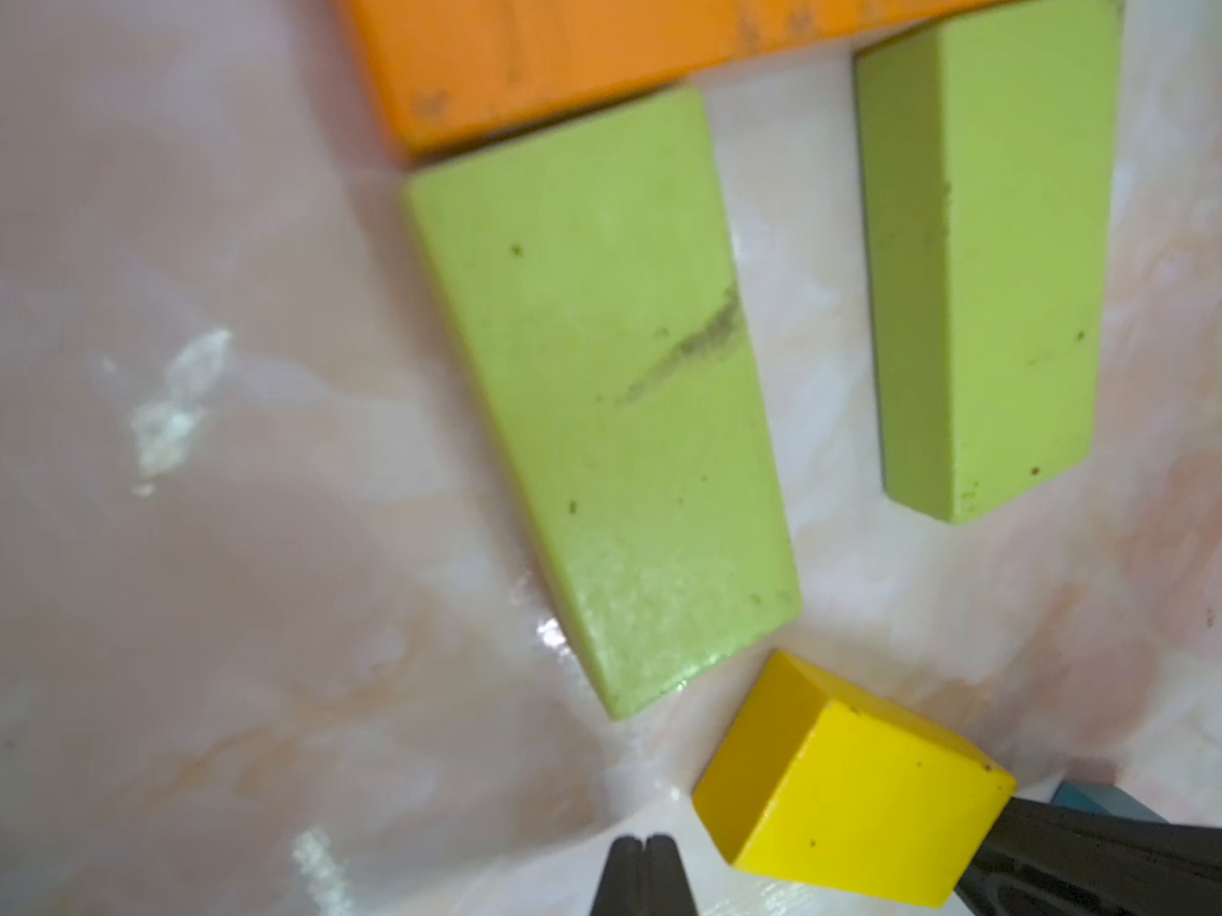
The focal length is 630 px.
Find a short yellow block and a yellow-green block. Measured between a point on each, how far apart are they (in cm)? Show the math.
Short yellow block: at (844, 795), depth ~ 10.1 cm
Yellow-green block: at (987, 96), depth ~ 7.2 cm
Offset in the image plane ~ 8.8 cm
Depth offset = 10.1 - 7.2 = 2.9 cm
Distance = sqrt(offset in the image plane**2 + depth offset**2) = sqrt(8.8**2 + 2.9**2) = 9.3 cm
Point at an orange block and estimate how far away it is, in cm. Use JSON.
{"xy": [490, 46], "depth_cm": 5.2}
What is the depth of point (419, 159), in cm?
5.8
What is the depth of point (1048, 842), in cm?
11.6
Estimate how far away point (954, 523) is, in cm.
9.3
